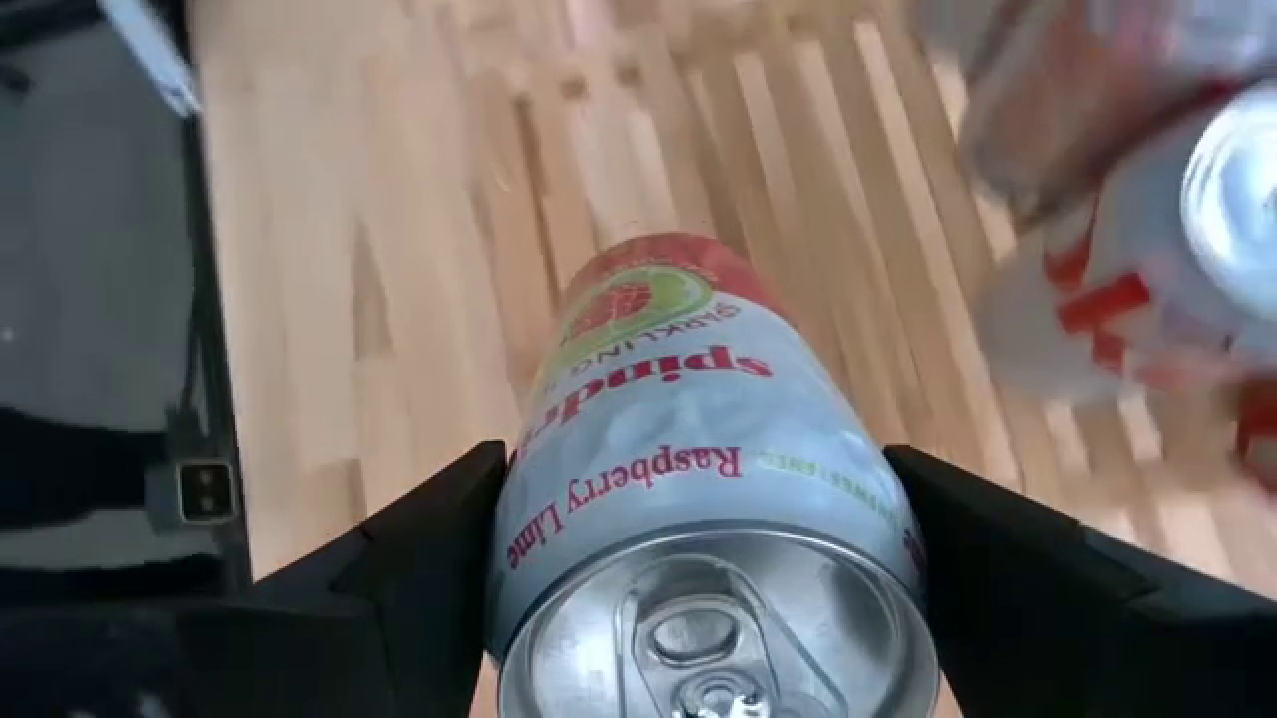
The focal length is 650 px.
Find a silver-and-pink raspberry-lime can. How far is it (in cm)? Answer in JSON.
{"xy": [703, 523], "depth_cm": 7.0}
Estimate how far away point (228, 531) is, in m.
0.460
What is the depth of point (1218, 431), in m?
0.242
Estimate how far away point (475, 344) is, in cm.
46.7
